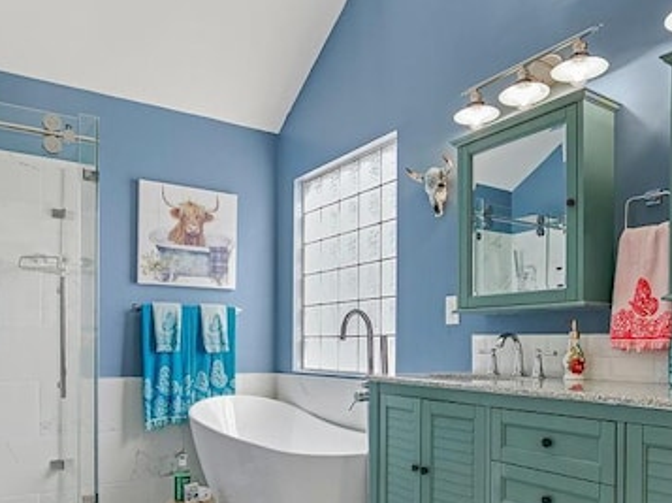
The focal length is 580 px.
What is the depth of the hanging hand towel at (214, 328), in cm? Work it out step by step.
Endpoints: (213, 303), (215, 353)
Physical size ≈ 32.6 cm
Size in the image = √((215 − 213)² + (353 − 303)²) = 50 px
Depth = focal length × physical size / size in the image = 580 × 32.6 / 50 = 378.2 cm
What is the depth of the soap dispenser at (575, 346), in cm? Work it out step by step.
Endpoints: (575, 319), (575, 380)
Physical size ≈ 22.2 cm
Size in the image = 380 − 319 = 61 px
Depth = focal length × physical size / size in the image = 580 × 22.2 / 61 = 211.1 cm
